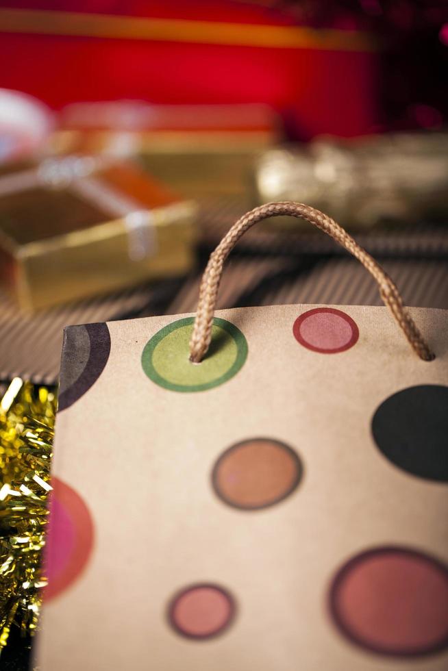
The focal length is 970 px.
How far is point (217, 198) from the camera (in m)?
0.53
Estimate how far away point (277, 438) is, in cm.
26.4
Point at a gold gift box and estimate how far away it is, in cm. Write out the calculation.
Pixel: (176, 140)
Opposite edges: (61, 128), (277, 142)
Span in pixels = √((277 - 61)² + (142 - 128)²) = 216 px
Actual span ≈ 12.0 cm
Distance = focal length × actual span / span in pixels = 970 × 12.0 / 216 = 53.9 cm
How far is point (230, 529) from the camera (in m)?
0.25
